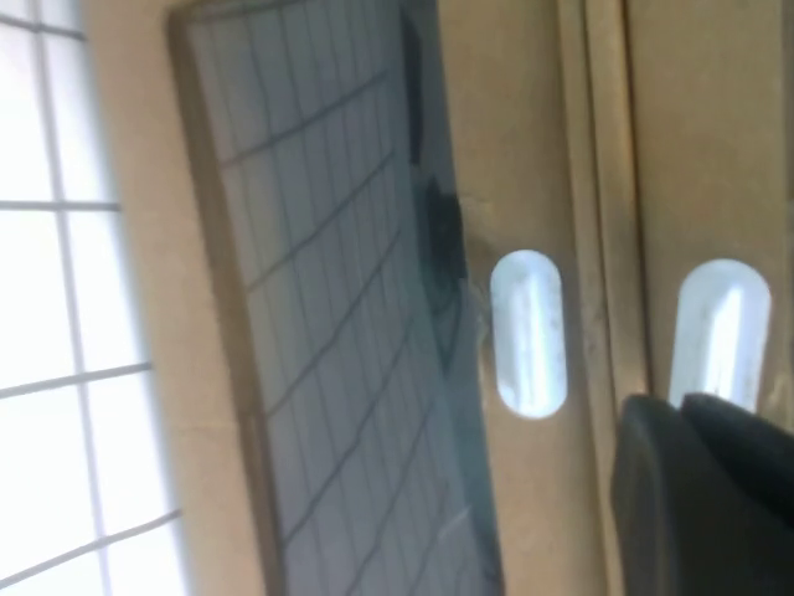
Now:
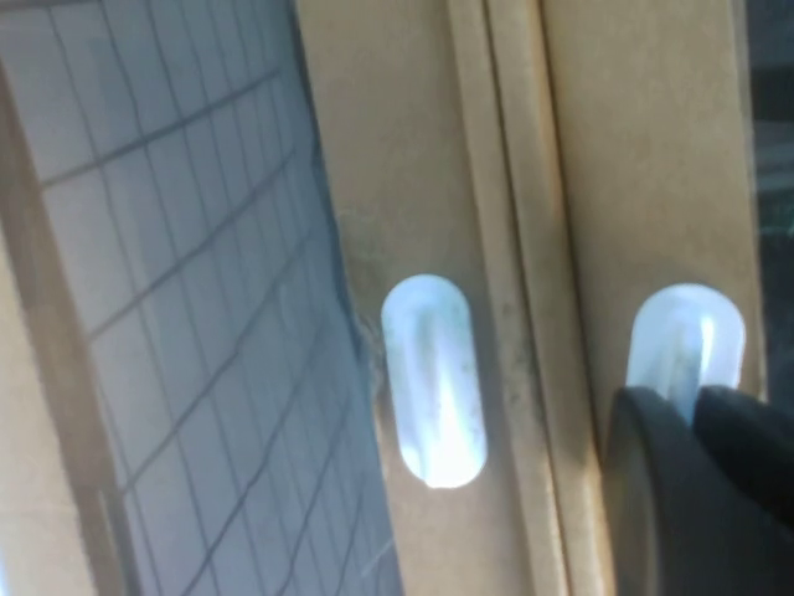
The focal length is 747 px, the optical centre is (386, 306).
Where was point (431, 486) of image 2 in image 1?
[521, 415]
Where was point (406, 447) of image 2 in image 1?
[502, 385]
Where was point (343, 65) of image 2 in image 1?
[473, 89]
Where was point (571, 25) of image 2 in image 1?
[651, 65]
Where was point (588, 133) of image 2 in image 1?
[660, 145]
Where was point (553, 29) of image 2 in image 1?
[637, 67]
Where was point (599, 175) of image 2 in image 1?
[667, 178]
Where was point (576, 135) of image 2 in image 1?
[651, 147]
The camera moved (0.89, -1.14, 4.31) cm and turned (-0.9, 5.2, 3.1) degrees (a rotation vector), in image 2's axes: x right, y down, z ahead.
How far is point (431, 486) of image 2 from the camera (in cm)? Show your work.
In image 1: (521, 415)
Lens distortion: small
With the camera's turn undone = (521, 415) rotated by (0.9, -5.2, -3.1) degrees = (457, 396)
Parallax in y = 396 - 486 = -90 px
Pixels from centre = 396 - 306 = 90 px
Depth = (focal length · move down - pixels from centre · move ahead) / parallax = (747 · (-1.14) - 90 · 4.31) / (-90) = (-851.58 - 387.9) / (-90) = -1239.48 / (-90) = 13.8 cm
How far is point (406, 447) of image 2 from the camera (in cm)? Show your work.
In image 1: (502, 385)
Lens distortion: small
With the camera's turn undone = (502, 385) rotated by (0.9, -5.2, -3.1) degrees = (437, 368)
Parallax in y = 368 - 447 = -79 px
Pixels from centre = 368 - 306 = 62 px
Depth = (focal length · move down - pixels from centre · move ahead) / parallax = (747 · (-1.14) - 62 · 4.31) / (-79) = (-851.58 - 267.22) / (-79) = -1118.8 / (-79) = 14.2 cm
